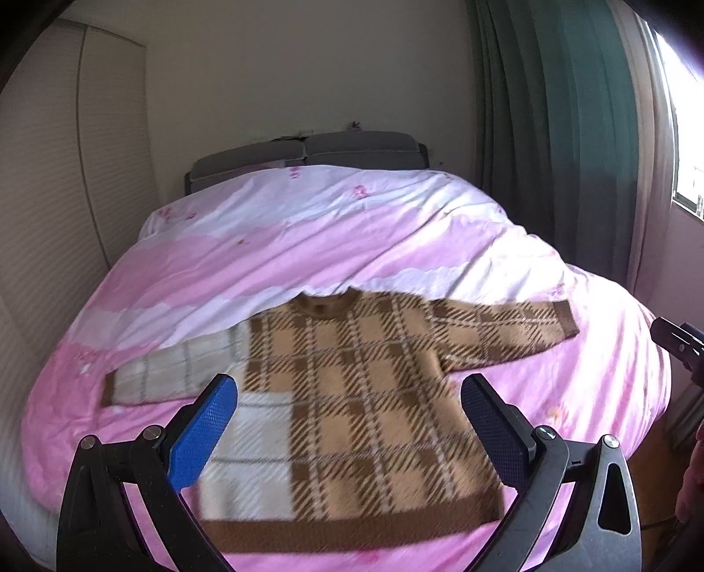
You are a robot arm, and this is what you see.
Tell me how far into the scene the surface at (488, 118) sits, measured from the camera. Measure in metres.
1.700 metres
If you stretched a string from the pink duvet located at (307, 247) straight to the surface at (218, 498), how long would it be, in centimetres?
56.8 centimetres
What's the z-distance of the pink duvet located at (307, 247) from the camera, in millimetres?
661 millimetres
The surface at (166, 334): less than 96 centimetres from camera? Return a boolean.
true
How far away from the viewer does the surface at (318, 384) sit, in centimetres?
40.3 centimetres
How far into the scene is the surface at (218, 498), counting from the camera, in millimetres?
237 millimetres
